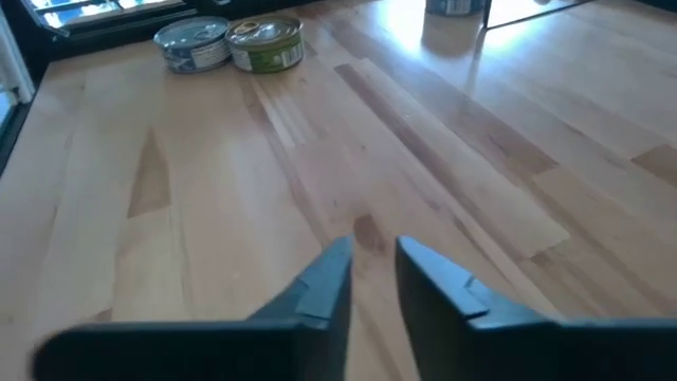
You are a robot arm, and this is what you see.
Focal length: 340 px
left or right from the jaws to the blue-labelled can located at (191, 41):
left
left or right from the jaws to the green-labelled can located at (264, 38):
left
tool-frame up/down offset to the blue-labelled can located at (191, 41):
3.1 inches up
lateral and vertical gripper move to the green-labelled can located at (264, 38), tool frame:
3.9 inches to the left / 3.2 inches up
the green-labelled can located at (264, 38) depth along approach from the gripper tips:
12.2 inches
